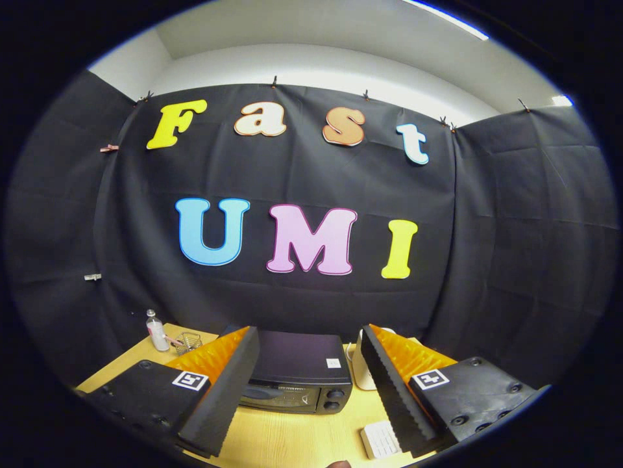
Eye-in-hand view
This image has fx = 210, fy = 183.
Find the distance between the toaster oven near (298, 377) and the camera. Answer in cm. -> 32.6 centimetres
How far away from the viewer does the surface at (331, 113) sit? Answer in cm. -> 87.6 centimetres
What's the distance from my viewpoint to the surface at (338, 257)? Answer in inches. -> 34.0 inches
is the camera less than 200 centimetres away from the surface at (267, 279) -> yes
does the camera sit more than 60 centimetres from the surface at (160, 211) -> yes
